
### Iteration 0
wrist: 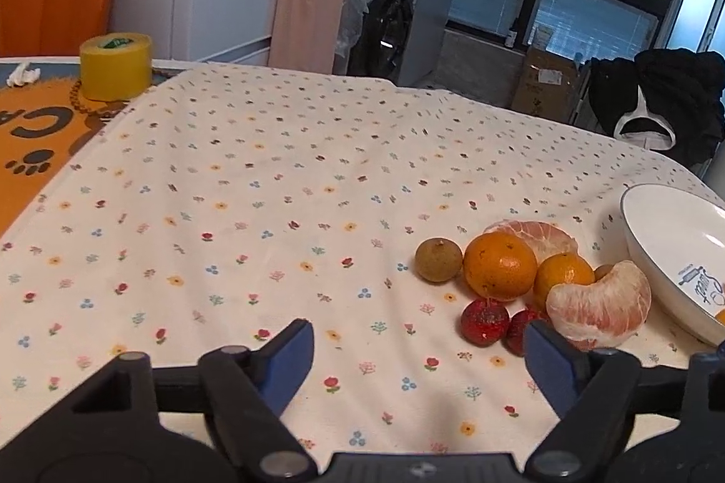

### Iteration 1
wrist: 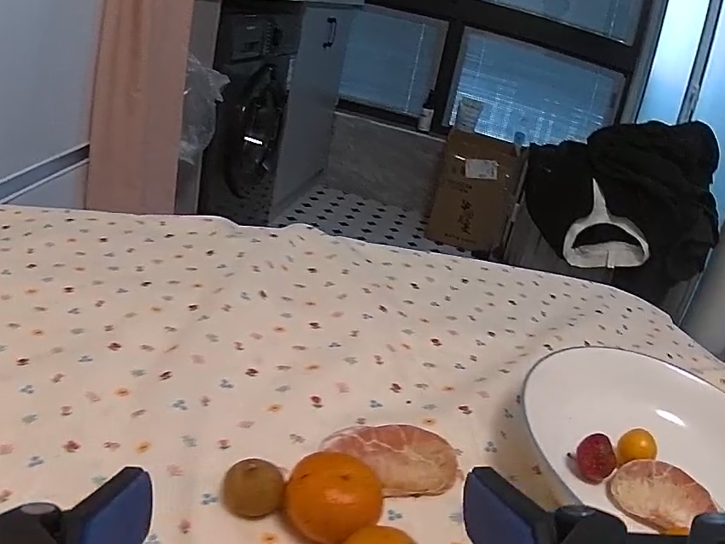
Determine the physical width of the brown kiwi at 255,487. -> Something like 28 mm.
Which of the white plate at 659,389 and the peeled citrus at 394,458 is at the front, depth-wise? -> Going with the peeled citrus.
